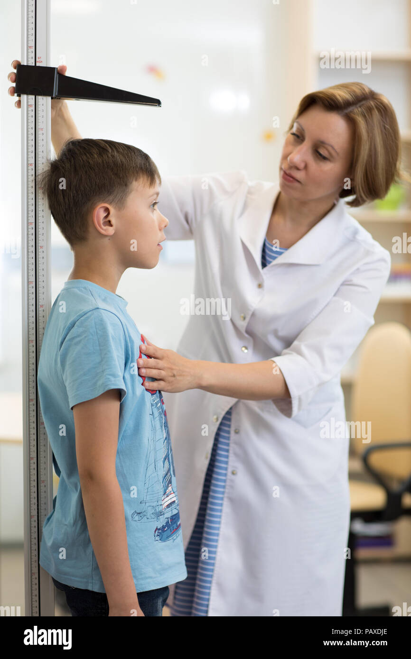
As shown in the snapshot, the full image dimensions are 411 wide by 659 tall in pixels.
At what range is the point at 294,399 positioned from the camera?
1.06 meters

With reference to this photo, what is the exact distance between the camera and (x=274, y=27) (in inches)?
92.8

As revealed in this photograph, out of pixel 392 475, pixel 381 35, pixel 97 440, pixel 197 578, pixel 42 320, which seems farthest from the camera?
pixel 381 35

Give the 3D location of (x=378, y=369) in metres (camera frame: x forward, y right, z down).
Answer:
(2.20, 0.66, 0.15)

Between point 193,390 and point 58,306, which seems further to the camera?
point 193,390

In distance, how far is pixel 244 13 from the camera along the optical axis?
230 cm

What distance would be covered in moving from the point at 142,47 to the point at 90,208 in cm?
110

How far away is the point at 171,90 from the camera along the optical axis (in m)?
2.12

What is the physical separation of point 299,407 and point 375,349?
4.09ft

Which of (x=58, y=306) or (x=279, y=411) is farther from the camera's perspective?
(x=279, y=411)

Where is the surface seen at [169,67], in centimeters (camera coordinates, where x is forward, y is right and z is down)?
(207, -13, -94)

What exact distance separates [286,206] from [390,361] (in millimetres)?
1155

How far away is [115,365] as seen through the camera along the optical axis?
0.79 metres

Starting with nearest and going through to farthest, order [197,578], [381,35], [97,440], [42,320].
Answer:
[97,440] → [42,320] → [197,578] → [381,35]

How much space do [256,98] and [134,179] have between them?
1.68 meters

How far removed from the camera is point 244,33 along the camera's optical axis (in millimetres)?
2303

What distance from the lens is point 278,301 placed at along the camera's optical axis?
1.14m

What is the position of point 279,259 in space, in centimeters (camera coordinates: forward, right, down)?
(115, 15, -14)

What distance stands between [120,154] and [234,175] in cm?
41

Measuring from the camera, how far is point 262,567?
114 centimetres

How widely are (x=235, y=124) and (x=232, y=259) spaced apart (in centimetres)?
135

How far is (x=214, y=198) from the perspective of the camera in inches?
47.4

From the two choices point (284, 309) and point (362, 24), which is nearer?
point (284, 309)
